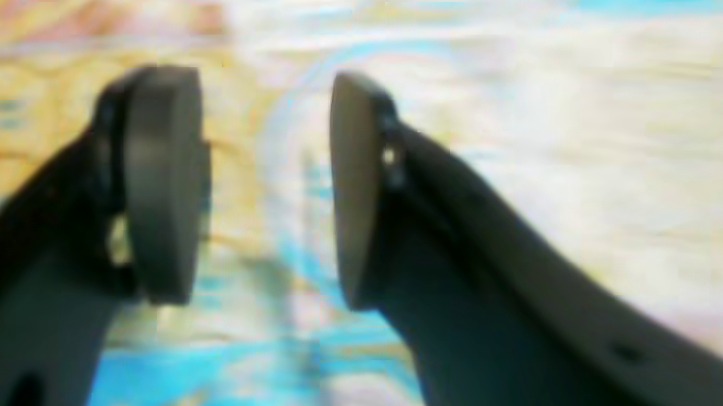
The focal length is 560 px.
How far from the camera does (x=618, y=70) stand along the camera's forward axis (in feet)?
0.665

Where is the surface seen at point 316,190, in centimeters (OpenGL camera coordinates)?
(-1.5, 0.4, -17.3)

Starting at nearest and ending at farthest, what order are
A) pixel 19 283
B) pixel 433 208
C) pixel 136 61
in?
pixel 19 283 < pixel 433 208 < pixel 136 61

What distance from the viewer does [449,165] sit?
0.091 metres

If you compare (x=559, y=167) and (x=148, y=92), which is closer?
(x=148, y=92)

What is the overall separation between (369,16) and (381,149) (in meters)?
0.103

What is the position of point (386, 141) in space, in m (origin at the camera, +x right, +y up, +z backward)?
(0.004, 0.010, -0.091)

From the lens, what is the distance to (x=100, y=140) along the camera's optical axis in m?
0.081

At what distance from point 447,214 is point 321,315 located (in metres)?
0.100

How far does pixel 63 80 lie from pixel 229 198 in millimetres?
62

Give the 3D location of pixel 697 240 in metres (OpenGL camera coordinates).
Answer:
(0.106, -0.011, -0.207)

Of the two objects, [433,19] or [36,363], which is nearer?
[36,363]

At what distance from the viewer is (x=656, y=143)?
0.205 meters

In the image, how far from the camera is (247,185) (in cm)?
16.7

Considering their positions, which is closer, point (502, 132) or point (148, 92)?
point (148, 92)

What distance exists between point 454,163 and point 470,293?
0.92 inches

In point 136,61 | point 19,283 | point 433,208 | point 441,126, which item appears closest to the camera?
point 19,283

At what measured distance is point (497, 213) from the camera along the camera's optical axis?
0.082 meters

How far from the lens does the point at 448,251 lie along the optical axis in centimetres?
8.0

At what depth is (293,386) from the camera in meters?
0.170

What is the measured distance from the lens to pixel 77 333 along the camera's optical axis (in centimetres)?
8.0

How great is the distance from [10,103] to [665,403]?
16.5 cm

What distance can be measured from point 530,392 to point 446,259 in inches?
0.78
